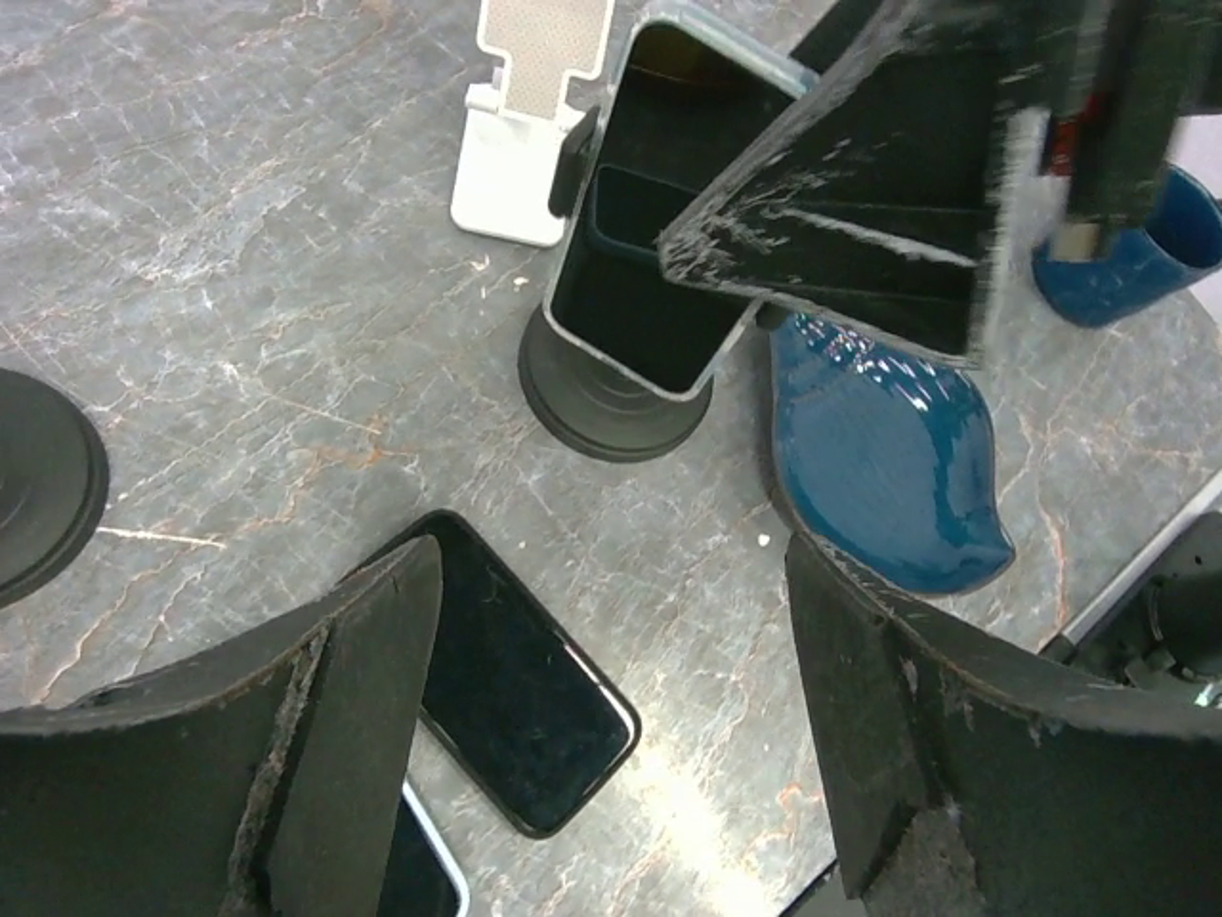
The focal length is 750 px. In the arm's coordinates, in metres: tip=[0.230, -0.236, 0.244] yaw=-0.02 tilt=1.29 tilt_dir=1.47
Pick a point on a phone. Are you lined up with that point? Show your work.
Phone: at (520, 705)
Spot straight below the gripper: (489, 681)
Error right in the picture: about 0.014 m
Error up in the picture: about -0.011 m
Picture right, in the arm's axes = (cos(yaw), sin(yaw)) = (cos(-0.02), sin(-0.02)) = (1.000, -0.020)
Picture up, in the arm's axes = (-sin(yaw), cos(yaw)) = (0.020, 1.000)
Move = error right * picture right + error up * picture up = 0.014 * (1.000, -0.020) + (-0.011) * (0.020, 1.000) = (0.014, -0.011) m
Goal = tip + move = (0.230, -0.236) + (0.014, -0.011) = (0.244, -0.247) m
Length of the move = sqrt(0.014^2 + (-0.011)^2) = 0.018 m
Lined up (within 0.02 m)? 0.018 < 0.02, so yes
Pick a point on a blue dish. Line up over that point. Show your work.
Blue dish: at (881, 430)
Spot straight below the gripper: (489, 681)
Error right in the picture: about 0.222 m
Error up in the picture: about 0.150 m
Picture right, in the arm's axes = (cos(yaw), sin(yaw)) = (cos(-0.02), sin(-0.02)) = (1.000, -0.020)
Picture up, in the arm's axes = (-sin(yaw), cos(yaw)) = (0.020, 1.000)
Move = error right * picture right + error up * picture up = 0.222 * (1.000, -0.020) + 0.150 * (0.020, 1.000) = (0.225, 0.146) m
Goal = tip + move = (0.230, -0.236) + (0.225, 0.146) = (0.455, -0.090) m
Length of the move = sqrt(0.225^2 + 0.146^2) = 0.268 m
Already lined up (within 0.02 m)? 0.268 >= 0.02, so no
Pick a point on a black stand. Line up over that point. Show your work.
Black stand: at (587, 405)
Spot straight below the gripper: (489, 681)
Error right in the picture: about 0.040 m
Error up in the picture: about 0.141 m
Picture right, in the arm's axes = (cos(yaw), sin(yaw)) = (cos(-0.02), sin(-0.02)) = (1.000, -0.020)
Picture up, in the arm's axes = (-sin(yaw), cos(yaw)) = (0.020, 1.000)
Move = error right * picture right + error up * picture up = 0.040 * (1.000, -0.020) + 0.141 * (0.020, 1.000) = (0.043, 0.140) m
Goal = tip + move = (0.230, -0.236) + (0.043, 0.140) = (0.273, -0.096) m
Length of the move = sqrt(0.043^2 + 0.140^2) = 0.146 m
Already lined up (within 0.02 m)? 0.146 >= 0.02, so no
